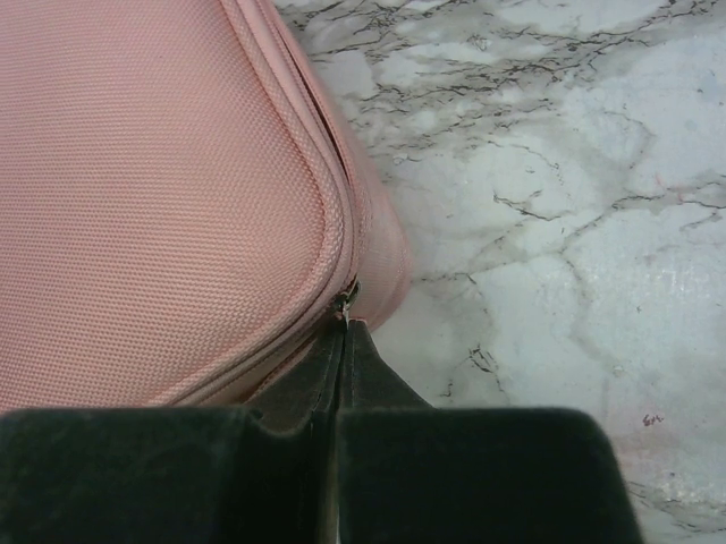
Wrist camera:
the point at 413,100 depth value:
22.0 cm
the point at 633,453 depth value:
17.6 cm
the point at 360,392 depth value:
8.6 cm
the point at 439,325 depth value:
20.2 cm
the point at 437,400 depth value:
19.8 cm
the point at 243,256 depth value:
12.0 cm
